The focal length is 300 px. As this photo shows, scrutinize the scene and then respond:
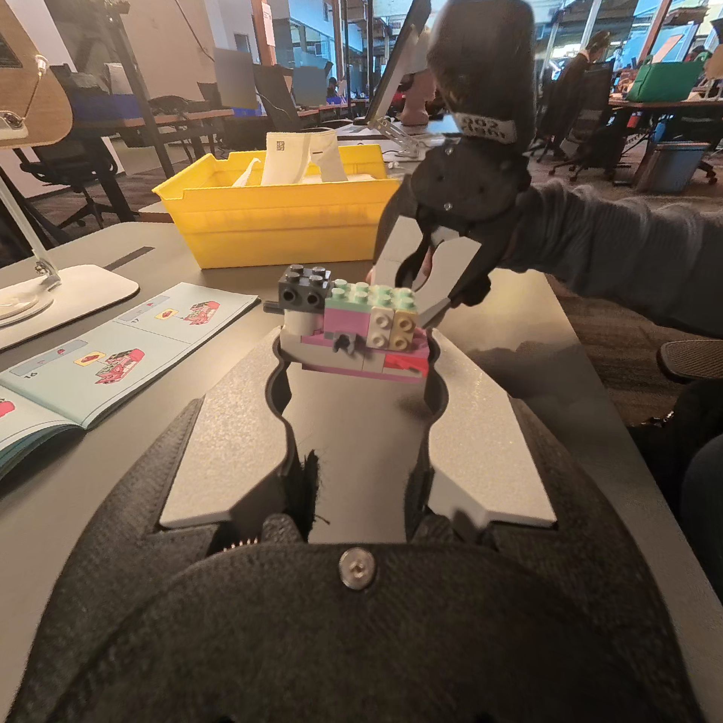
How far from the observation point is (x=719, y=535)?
0.189 metres

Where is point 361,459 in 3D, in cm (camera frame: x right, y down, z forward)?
(0.0, 6.2, 19.2)

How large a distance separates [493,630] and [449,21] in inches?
8.20

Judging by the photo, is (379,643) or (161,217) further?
(161,217)

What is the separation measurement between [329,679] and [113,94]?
8.120ft

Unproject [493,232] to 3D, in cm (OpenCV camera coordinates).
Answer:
(8.6, -8.4, 19.8)

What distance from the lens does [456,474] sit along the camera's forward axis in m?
0.070

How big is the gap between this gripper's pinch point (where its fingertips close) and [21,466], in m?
0.237

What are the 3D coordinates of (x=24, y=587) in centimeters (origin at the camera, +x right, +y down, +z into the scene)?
(-16.1, 10.8, 14.5)

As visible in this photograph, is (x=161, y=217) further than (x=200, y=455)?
Yes

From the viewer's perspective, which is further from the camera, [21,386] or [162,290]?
[162,290]

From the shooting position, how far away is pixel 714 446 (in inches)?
9.30

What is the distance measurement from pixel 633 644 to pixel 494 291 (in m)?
0.349

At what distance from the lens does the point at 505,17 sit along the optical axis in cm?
12.3

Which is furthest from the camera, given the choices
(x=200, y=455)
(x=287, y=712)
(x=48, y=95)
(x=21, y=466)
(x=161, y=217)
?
(x=161, y=217)

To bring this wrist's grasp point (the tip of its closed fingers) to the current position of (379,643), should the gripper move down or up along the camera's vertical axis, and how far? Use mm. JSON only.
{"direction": "down", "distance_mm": 54}

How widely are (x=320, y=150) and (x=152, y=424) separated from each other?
16.34 inches

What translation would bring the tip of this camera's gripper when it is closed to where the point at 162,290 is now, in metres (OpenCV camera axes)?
(-0.246, -0.072, 0.222)

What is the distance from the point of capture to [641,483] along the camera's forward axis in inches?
6.88

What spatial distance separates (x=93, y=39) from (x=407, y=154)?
13.585ft

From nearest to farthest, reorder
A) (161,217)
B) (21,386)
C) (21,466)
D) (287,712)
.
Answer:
1. (287,712)
2. (21,466)
3. (21,386)
4. (161,217)

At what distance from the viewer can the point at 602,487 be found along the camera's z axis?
17.4 centimetres

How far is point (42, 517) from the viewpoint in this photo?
0.169m

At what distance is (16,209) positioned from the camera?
33.7 cm

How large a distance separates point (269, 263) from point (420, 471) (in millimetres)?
349

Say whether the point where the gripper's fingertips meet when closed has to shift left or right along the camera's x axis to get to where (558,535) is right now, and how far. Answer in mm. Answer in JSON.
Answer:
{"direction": "right", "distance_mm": 38}

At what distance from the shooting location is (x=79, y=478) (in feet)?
0.614
